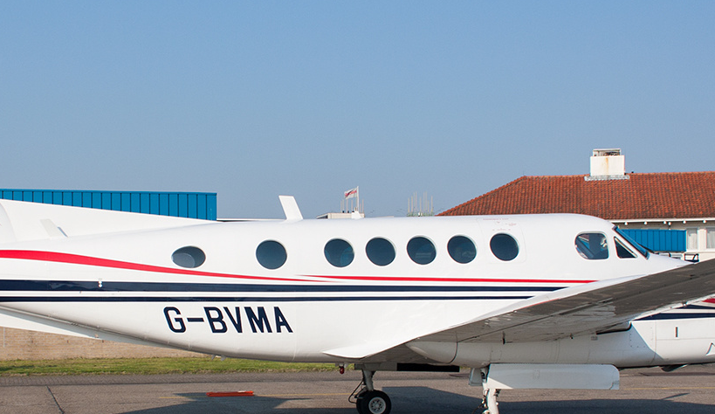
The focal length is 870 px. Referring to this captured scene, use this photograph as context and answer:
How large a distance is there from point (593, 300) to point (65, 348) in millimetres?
22393

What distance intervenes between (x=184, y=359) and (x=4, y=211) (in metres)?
17.9

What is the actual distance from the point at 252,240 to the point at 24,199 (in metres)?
21.2

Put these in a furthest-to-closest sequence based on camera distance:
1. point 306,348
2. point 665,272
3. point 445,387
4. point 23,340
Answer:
1. point 23,340
2. point 445,387
3. point 306,348
4. point 665,272

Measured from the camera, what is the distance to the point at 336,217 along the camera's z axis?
11.7m

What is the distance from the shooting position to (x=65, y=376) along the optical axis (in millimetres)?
20851

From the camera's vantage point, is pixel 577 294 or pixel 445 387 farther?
pixel 445 387

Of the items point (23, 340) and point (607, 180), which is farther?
point (607, 180)

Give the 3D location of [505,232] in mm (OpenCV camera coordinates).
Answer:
(1833, 339, 11069)

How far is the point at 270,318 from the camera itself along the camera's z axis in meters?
10.3

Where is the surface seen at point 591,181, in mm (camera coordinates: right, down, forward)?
(12783, -1320, 49278)

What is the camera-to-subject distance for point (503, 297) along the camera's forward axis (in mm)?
10781

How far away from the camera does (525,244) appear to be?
11.0 meters

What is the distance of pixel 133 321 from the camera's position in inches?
390

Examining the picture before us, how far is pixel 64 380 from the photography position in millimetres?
19759

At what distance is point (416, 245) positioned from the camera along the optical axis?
1074 centimetres

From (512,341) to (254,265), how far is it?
315 cm

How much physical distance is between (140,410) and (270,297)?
4.45m

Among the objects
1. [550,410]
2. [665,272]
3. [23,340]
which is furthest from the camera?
[23,340]

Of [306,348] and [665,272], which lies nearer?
[665,272]

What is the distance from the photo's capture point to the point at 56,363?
83.1 feet

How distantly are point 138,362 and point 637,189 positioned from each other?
3174 cm

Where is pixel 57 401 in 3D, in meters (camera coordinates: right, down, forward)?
(-5.36, 3.46, 14.82)
